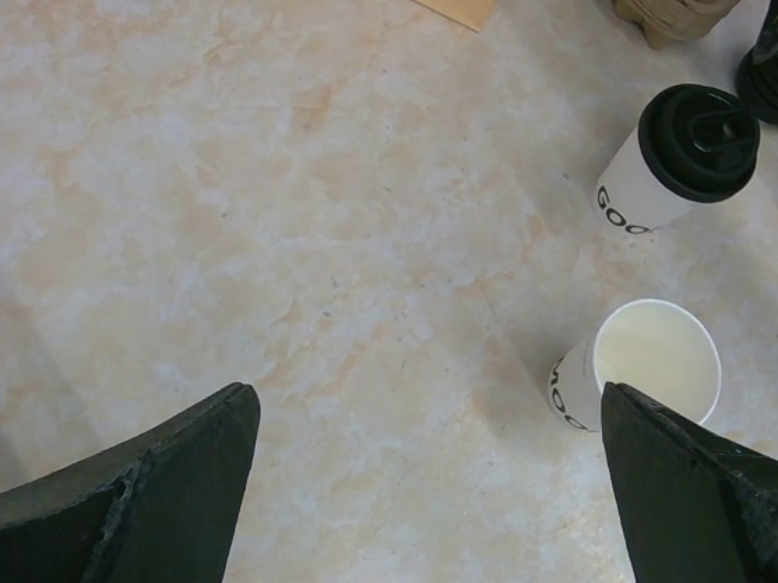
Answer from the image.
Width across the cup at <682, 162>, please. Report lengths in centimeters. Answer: 7.8 cm
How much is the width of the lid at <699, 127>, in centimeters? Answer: 8.2 cm
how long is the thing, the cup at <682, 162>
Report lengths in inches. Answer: 4.7 in
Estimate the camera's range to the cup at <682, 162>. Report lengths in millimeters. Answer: 404 mm
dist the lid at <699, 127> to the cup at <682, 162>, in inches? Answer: 1.2 in
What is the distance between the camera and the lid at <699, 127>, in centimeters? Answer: 41.3 cm
